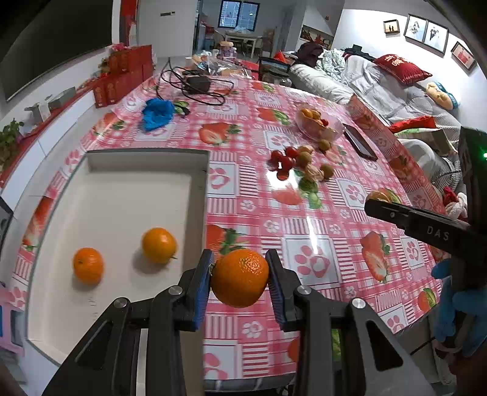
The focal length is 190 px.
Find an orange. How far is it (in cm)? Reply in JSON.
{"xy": [240, 274], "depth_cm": 9.0}
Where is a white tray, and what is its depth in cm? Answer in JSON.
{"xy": [119, 194], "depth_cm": 22.0}
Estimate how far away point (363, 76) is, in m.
1.428
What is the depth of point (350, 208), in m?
0.269
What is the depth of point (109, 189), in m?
0.221
